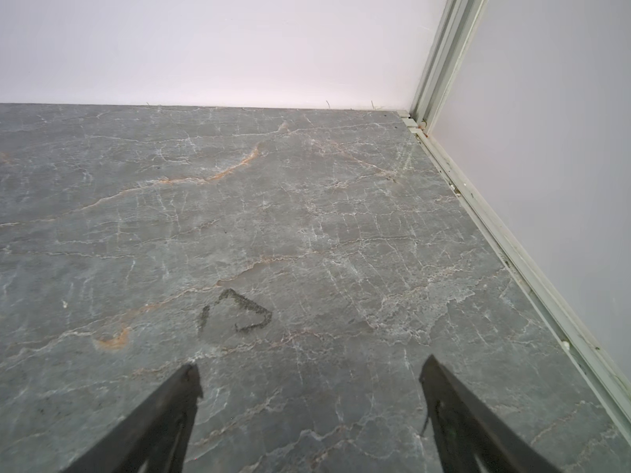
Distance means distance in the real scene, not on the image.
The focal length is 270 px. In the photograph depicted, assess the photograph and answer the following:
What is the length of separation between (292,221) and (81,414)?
0.591ft

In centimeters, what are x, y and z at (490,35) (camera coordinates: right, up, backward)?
(21.7, 23.5, -32.6)

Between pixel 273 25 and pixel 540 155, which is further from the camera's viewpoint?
pixel 273 25

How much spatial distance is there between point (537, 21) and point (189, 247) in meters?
0.40

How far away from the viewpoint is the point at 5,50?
0.31m

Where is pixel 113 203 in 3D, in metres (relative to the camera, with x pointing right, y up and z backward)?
(-0.184, 0.028, -0.239)

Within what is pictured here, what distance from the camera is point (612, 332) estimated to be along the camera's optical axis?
205mm

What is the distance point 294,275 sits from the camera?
0.695 feet

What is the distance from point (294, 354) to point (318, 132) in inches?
10.49

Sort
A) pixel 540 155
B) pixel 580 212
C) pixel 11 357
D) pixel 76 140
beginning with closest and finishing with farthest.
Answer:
pixel 11 357 < pixel 580 212 < pixel 540 155 < pixel 76 140

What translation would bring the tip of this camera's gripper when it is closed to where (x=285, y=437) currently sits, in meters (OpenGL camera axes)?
(-0.014, -0.056, -0.053)

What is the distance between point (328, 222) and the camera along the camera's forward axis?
0.823 ft

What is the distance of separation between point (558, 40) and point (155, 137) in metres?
0.43

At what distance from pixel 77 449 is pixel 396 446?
167 mm

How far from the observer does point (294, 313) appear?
192 millimetres

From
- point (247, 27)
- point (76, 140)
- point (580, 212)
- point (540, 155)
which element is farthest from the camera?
point (247, 27)

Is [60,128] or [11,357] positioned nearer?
[11,357]

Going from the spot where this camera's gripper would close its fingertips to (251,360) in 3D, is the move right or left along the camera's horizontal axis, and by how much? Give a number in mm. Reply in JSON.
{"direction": "left", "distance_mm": 39}

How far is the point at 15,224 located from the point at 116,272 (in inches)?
4.10

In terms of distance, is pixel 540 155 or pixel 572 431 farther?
pixel 540 155

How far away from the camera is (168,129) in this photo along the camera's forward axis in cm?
32.0

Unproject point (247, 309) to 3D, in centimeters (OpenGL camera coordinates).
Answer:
(-4.8, -4.9, -19.1)

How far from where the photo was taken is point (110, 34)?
0.32 metres

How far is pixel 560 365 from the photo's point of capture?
189mm

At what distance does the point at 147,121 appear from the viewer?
12.90 inches

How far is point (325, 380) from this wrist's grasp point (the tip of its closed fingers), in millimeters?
82

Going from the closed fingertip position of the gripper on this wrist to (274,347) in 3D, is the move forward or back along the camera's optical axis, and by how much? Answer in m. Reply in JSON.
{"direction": "forward", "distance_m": 0.081}
